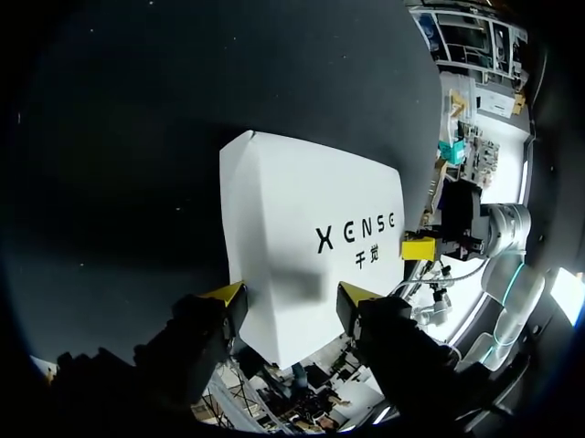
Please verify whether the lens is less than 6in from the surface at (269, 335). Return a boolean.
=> True
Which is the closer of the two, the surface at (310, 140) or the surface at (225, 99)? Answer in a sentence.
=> It's the surface at (225, 99).
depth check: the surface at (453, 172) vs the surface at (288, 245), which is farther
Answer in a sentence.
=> The surface at (453, 172) is the farther one.
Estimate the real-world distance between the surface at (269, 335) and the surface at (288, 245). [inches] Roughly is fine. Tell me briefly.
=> Roughly 3in.
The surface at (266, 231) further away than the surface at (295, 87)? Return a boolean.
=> False
